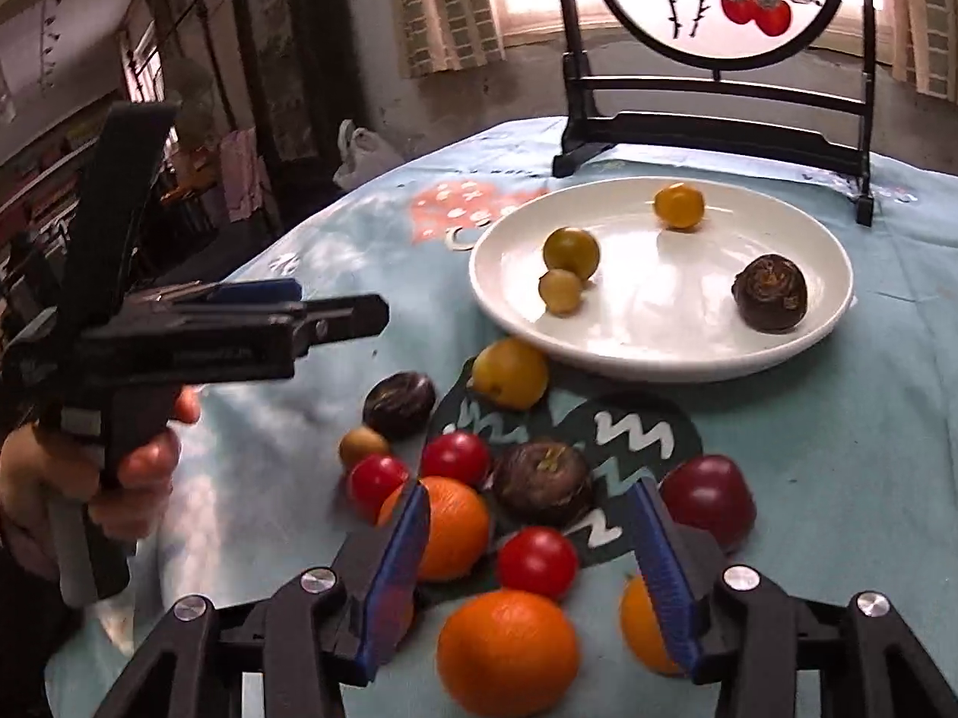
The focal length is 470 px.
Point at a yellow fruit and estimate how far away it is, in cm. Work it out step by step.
Pixel: (511, 374)
Opposite edges: (478, 357), (546, 391)
Size in pixels = √((546 − 478)² + (391 − 357)²) = 76 px
Physical size ≈ 3.9 cm
Distance = focal length × physical size / size in pixels = 470 × 3.9 / 76 = 24.1 cm
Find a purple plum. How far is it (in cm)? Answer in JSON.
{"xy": [708, 498], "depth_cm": 15.4}
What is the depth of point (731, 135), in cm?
44.0
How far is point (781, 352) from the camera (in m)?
0.194
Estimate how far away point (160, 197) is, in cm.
258.7
